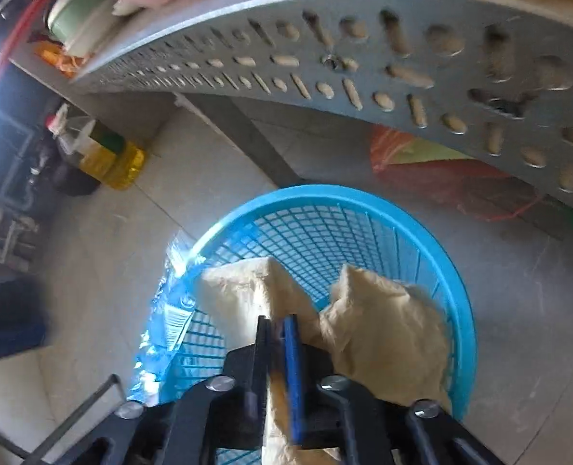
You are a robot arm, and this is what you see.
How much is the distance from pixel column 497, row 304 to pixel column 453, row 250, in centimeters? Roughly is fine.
~10cm
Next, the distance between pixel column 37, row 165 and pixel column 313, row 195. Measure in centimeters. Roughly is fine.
~142cm
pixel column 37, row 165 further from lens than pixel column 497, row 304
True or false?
True
